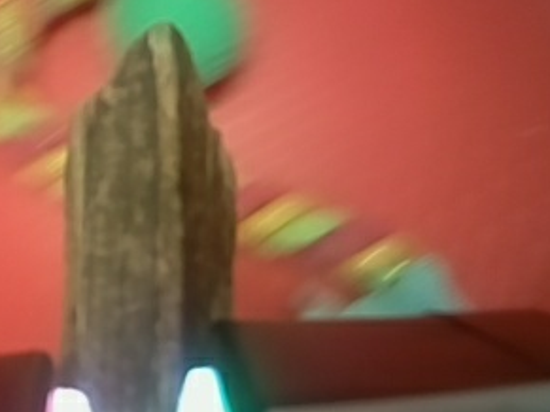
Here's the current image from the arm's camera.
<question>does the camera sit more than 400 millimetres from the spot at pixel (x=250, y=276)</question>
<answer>no</answer>
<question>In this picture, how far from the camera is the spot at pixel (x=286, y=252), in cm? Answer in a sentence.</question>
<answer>The range from the camera to the spot at pixel (x=286, y=252) is 18.8 centimetres.</answer>
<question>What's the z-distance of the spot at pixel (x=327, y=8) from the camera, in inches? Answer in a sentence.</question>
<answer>Along the camera's viewing axis, the spot at pixel (x=327, y=8) is 8.2 inches out.</answer>
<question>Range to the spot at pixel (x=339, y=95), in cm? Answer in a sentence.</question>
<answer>Looking through the camera, the spot at pixel (x=339, y=95) is about 20.7 centimetres away.</answer>
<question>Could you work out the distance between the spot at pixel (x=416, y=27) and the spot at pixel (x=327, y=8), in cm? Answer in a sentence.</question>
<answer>The spot at pixel (x=416, y=27) and the spot at pixel (x=327, y=8) sit about 2.9 centimetres from each other.</answer>
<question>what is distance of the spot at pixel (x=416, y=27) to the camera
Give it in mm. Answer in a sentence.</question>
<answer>In camera coordinates, the spot at pixel (x=416, y=27) has a depth of 210 millimetres.</answer>
